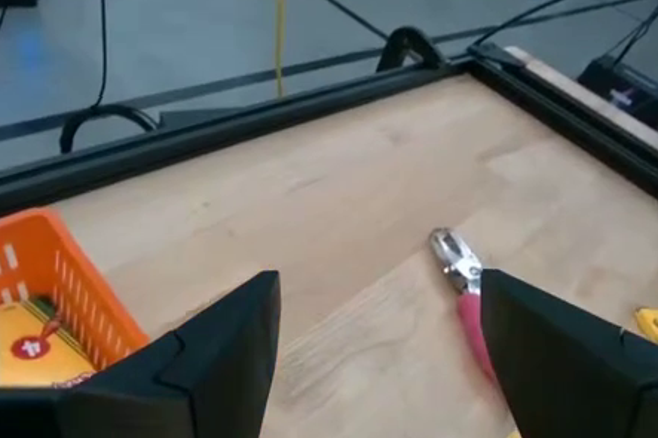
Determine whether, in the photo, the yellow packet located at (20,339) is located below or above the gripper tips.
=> below
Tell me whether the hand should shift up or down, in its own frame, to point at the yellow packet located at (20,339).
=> down
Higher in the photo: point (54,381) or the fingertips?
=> the fingertips
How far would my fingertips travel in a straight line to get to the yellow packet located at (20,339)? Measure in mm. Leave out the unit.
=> 186
